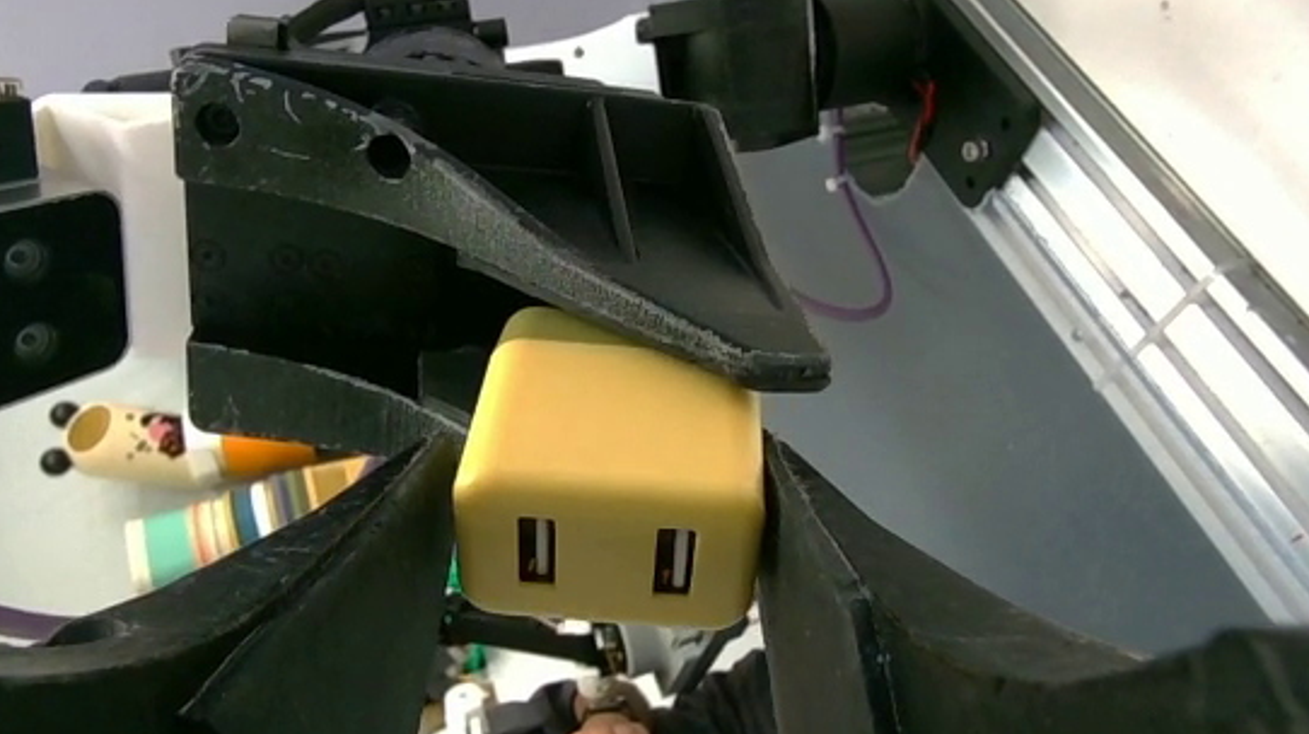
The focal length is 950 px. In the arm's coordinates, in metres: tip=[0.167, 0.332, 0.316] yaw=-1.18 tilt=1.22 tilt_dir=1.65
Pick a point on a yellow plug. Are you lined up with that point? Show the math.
Yellow plug: pixel (607, 481)
Going straight down, the gripper lands: right of the image
Error right in the image ~ 0.023 m (measured parallel to the ground, though from here the point appears left of the landing spot)
Error up in the image ~ 0.014 m
Image right, in the arm's axes = (cos(yaw), sin(yaw)) = (cos(-1.18), sin(-1.18)) = (0.381, -0.925)
Image up, in the arm's axes = (-sin(yaw), cos(yaw)) = (0.925, 0.381)
Move = error right * image right + error up * image up = 0.023 * (0.381, -0.925) + 0.014 * (0.925, 0.381) = (0.022, -0.016) m
New position = tip + move = (0.167, 0.332) + (0.022, -0.016) = (0.189, 0.316) m
Distance to move = sqrt(0.022**2 + (-0.016)**2) = 0.027 m
Lined up (within 0.02 m)? 0.027 >= 0.02, so no
